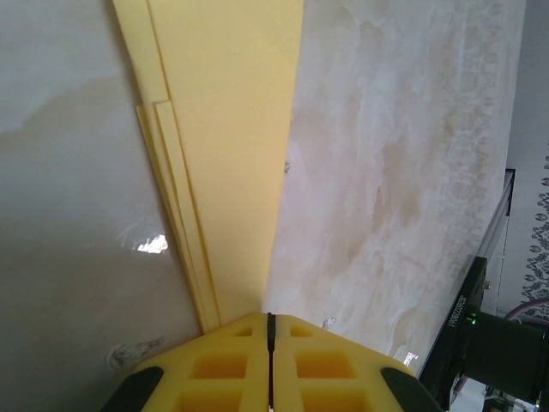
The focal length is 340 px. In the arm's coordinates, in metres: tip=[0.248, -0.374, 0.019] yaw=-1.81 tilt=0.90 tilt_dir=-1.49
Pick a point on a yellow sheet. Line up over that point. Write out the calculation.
Yellow sheet: at (214, 62)
Going straight down, the gripper lands at: (257, 325)
Error right in the image ≈ -0.016 m
Error up in the image ≈ 0.068 m
Image right, in the arm's axes = (cos(yaw), sin(yaw)) = (cos(-1.81), sin(-1.81)) = (-0.237, -0.972)
Image up, in the arm's axes = (-sin(yaw), cos(yaw)) = (0.972, -0.237)
Move = error right × image right + error up × image up = -0.016 × (-0.237, -0.972) + 0.068 × (0.972, -0.237) = (0.070, -0.001) m
New position = tip + move = (0.248, -0.374) + (0.070, -0.001) = (0.318, -0.375) m
Length of the move = √(0.070² + (-0.001)²) = 0.070 m
Lined up to begin with (within 0.02 m)? 0.070 ≥ 0.02, so no
